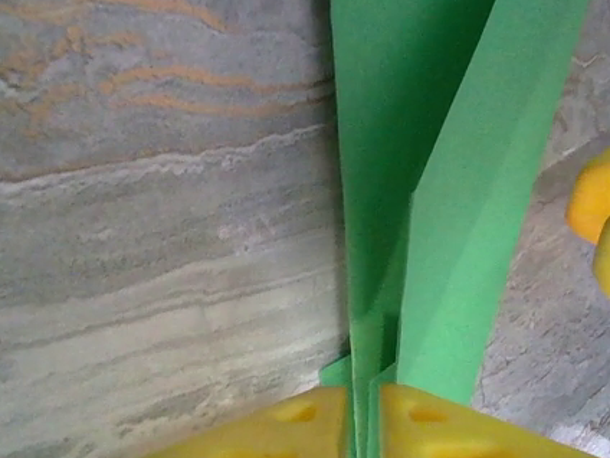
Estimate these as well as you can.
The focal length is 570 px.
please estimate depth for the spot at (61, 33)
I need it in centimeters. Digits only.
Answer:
6.2
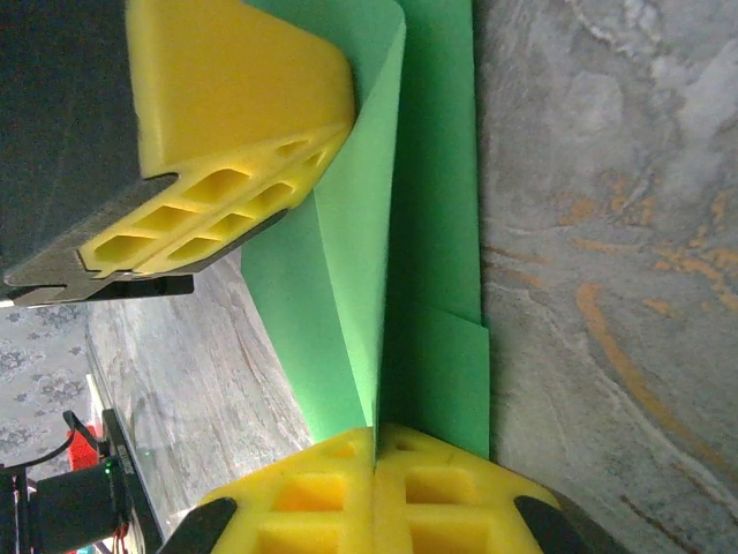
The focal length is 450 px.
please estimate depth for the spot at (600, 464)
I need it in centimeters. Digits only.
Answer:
6.4
